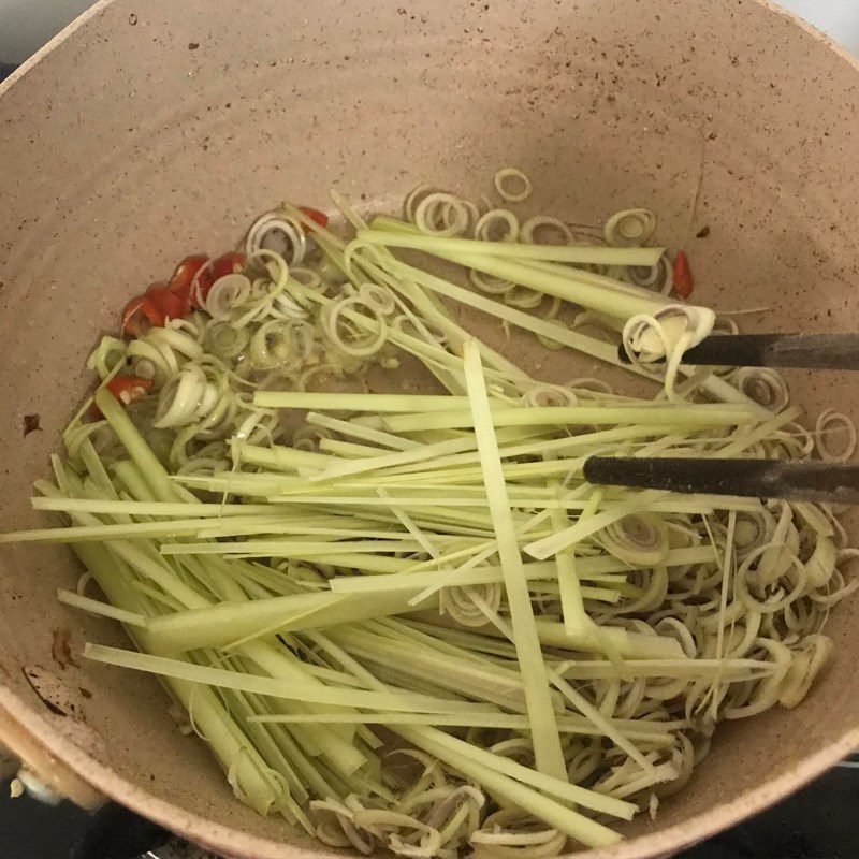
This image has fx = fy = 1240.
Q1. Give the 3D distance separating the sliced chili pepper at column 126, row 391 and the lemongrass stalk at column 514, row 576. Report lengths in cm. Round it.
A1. 11 cm

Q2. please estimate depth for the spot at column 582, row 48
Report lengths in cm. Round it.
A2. 30 cm

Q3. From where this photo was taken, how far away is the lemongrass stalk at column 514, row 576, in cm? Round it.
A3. 26 cm

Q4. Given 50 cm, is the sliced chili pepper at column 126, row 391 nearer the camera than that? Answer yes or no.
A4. Yes

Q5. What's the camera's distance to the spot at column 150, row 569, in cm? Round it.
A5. 28 cm

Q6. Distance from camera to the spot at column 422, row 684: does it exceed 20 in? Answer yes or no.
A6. No

